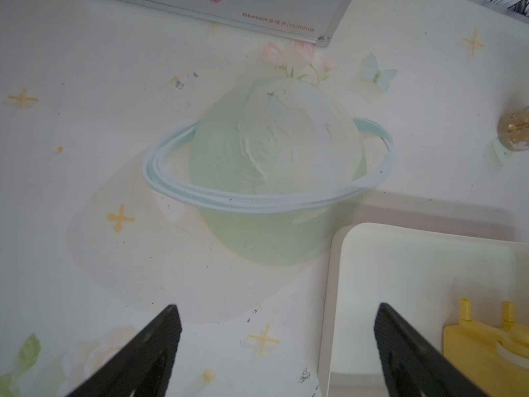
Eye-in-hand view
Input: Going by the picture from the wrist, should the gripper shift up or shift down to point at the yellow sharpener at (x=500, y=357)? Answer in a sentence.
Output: To face the yellow sharpener at (x=500, y=357) head-on, the arm should shift in its camera frame down.
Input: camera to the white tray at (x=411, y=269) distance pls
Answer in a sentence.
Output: The distance from the camera to the white tray is 26.2 centimetres.
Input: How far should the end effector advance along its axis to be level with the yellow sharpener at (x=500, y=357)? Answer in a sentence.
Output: Along the gripper's pointing direction, the yellow sharpener at (x=500, y=357) lies ahead of the fingertips by 5.8 centimetres.
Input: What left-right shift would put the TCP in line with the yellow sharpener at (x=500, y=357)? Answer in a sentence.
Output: Seen from the wrist camera, the yellow sharpener at (x=500, y=357) is offset from the fingertips by 20.6 centimetres right.
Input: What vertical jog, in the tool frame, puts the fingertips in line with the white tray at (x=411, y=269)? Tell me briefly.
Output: The gripper should go 10.7 centimetres down.
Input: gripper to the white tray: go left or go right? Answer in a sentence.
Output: Relative to my fingers, the white tray is on my right.
